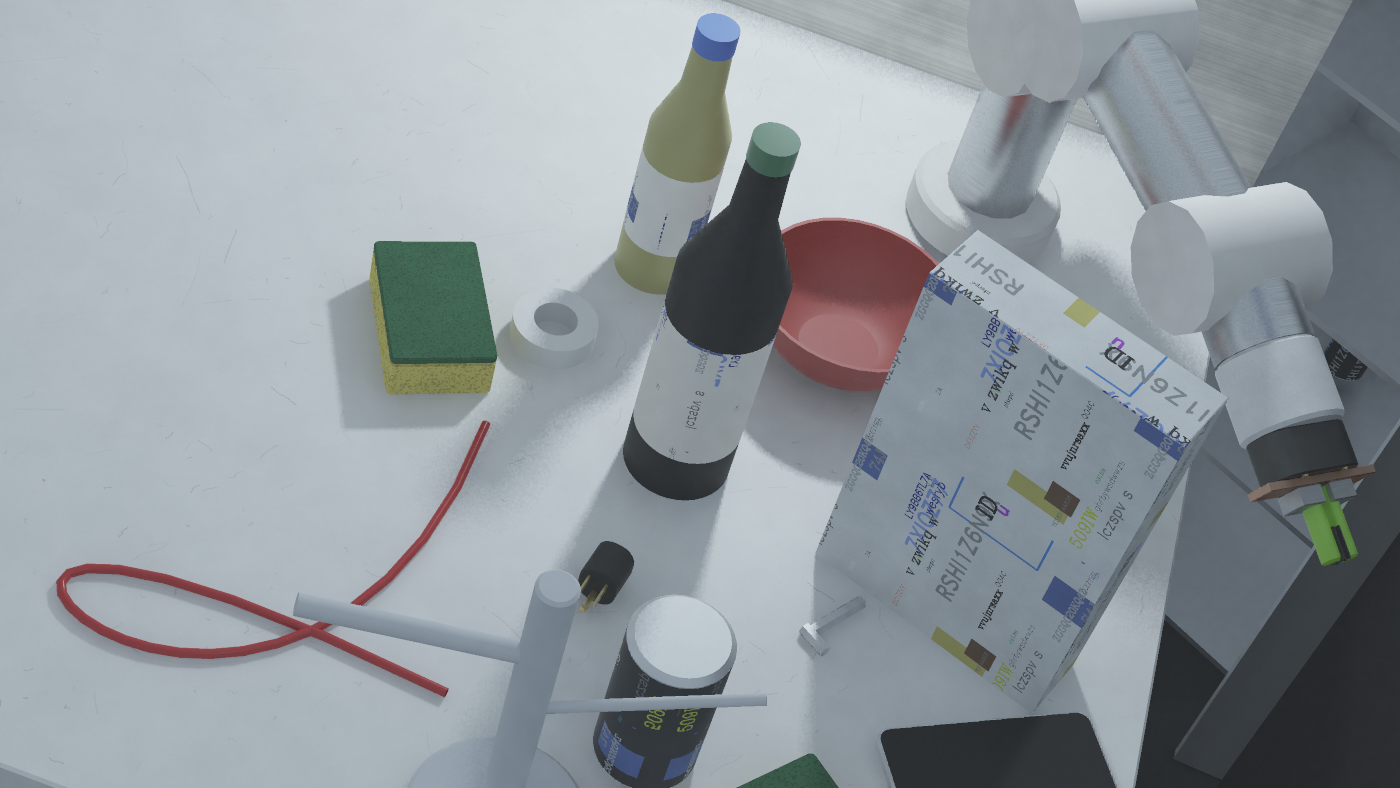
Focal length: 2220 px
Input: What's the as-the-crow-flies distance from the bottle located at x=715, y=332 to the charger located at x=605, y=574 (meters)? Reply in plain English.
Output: Around 0.17 m, point to point.
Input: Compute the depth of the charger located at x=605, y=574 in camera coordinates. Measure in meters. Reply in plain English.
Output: Depth: 1.43 m.
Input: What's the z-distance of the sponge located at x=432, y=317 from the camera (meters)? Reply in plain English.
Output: Estimated at 1.53 m.
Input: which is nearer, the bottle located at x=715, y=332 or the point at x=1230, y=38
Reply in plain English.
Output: The bottle located at x=715, y=332 is closer to the camera.
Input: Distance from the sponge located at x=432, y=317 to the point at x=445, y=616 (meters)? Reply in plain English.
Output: Looks like 0.23 m.
